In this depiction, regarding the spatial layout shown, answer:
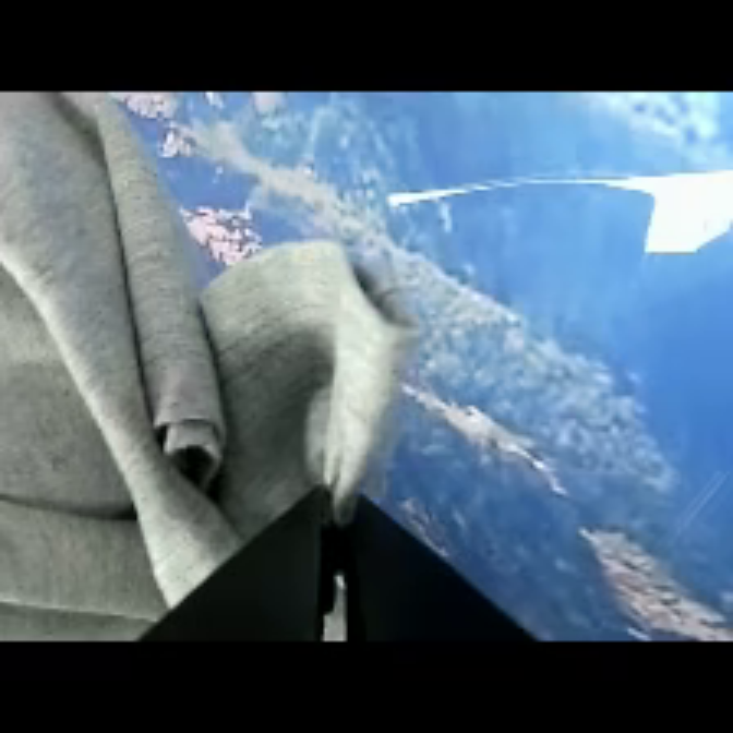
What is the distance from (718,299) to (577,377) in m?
0.04

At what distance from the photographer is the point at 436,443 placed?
212mm

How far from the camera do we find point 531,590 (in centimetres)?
20.7

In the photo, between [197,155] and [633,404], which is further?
[197,155]

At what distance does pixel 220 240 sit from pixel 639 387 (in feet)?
0.46

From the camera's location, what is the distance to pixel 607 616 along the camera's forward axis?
19.4cm

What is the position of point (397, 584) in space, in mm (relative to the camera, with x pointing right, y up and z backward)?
(14, -32, -137)

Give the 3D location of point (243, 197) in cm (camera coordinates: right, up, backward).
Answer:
(-2.3, 6.5, -23.1)

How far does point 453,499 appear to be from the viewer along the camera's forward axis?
215 mm

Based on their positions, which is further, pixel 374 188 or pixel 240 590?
pixel 374 188

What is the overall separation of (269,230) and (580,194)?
9.8cm

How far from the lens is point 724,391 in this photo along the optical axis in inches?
6.15

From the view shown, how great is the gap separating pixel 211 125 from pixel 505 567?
0.521 ft

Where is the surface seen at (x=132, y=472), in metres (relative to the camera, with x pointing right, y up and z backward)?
(-0.047, -0.017, -0.189)

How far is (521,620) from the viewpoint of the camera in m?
0.12

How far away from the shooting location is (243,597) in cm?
13.2

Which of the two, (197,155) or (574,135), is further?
(197,155)

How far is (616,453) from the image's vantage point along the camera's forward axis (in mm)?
178

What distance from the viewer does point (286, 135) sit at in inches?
8.36

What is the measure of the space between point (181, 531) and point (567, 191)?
121 millimetres

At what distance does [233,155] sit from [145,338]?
7.0 cm
